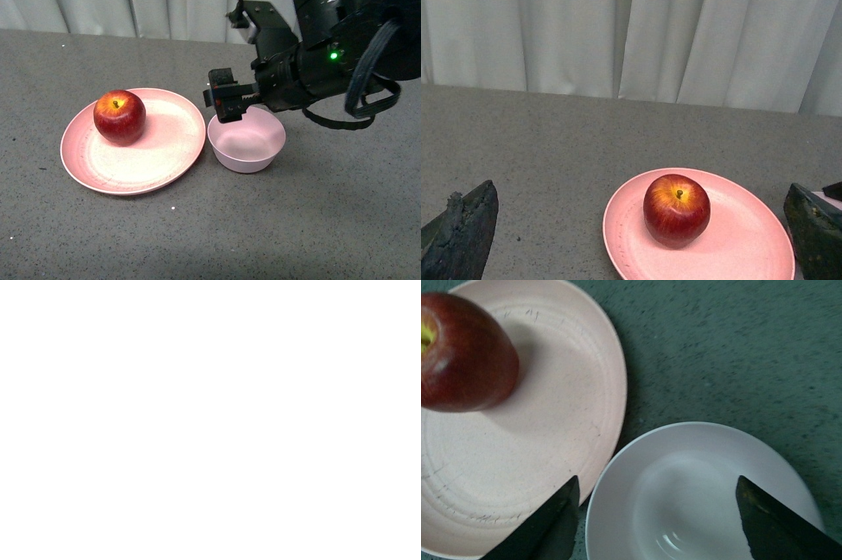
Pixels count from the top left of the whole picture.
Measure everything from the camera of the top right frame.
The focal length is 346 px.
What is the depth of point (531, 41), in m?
0.701
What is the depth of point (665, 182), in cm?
41.4
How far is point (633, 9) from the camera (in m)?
0.628
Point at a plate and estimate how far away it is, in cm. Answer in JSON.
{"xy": [719, 264], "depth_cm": 40.6}
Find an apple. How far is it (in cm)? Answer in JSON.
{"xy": [676, 211], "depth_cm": 38.5}
